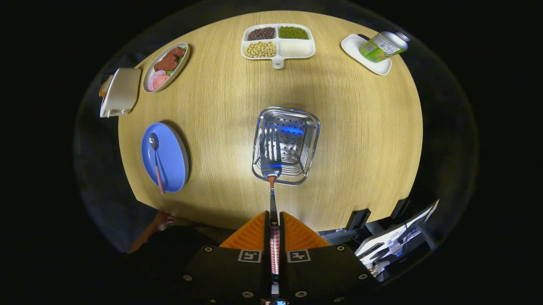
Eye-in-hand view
pixel (200, 134) camera distance - 274 mm
more remote of pixel (163, 185) and pixel (310, 57) - Pixel (163, 185)
depth at the blue plate at (172, 159) - 294 mm
